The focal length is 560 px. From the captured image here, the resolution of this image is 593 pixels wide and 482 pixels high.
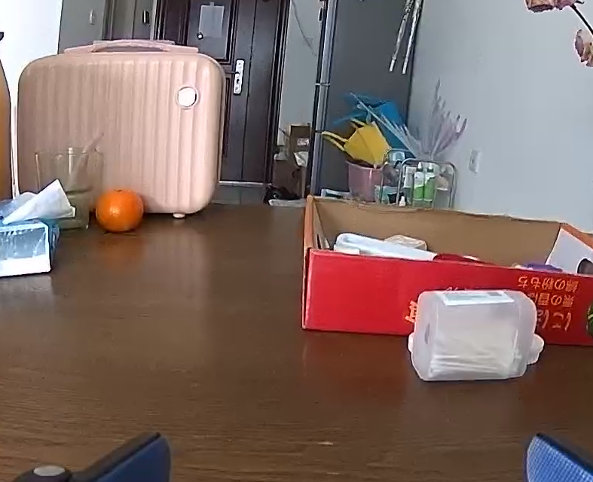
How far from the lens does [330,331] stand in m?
0.461

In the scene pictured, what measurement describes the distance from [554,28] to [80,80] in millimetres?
1417

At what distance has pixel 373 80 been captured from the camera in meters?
3.227

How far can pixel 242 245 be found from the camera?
67.9 centimetres

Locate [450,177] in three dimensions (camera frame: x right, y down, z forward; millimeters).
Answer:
(658, -283, 2365)

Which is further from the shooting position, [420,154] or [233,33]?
[233,33]

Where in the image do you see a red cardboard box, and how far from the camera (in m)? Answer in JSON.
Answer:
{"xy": [354, 292], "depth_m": 0.448}

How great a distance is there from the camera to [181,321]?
45.9 centimetres

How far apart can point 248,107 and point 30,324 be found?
4656 millimetres

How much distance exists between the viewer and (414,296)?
0.448m

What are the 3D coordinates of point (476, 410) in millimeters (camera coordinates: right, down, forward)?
(120, 113, 351)

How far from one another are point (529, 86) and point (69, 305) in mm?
1662

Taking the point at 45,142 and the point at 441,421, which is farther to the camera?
the point at 45,142

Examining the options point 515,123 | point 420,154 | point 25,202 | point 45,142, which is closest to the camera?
point 25,202

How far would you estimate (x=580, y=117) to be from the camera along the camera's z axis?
1.374 meters

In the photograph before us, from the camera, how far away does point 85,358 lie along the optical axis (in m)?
0.390

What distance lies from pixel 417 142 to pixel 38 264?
8.725 ft

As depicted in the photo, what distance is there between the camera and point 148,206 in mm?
775
